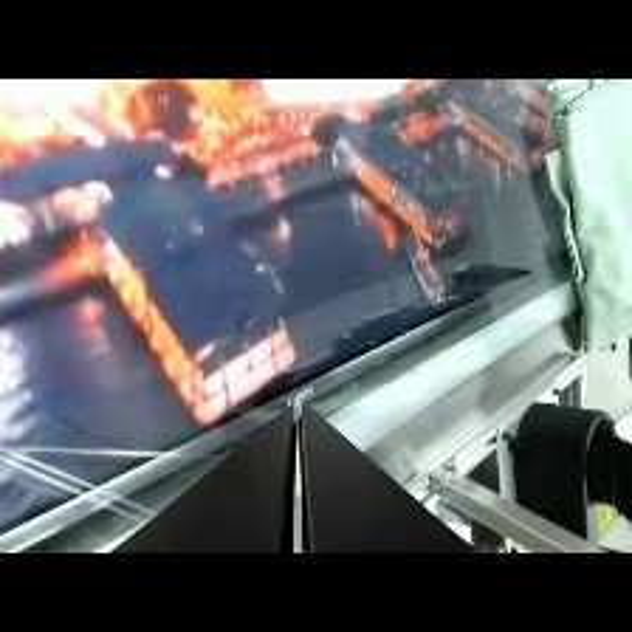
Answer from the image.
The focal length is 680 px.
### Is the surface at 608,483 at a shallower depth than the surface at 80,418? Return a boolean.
False

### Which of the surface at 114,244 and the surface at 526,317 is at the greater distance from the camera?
The surface at 526,317.

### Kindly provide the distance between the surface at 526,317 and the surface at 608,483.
18.7 centimeters.

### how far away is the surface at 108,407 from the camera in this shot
35.8 centimeters.

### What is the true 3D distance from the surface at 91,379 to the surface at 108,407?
1.9 centimeters.

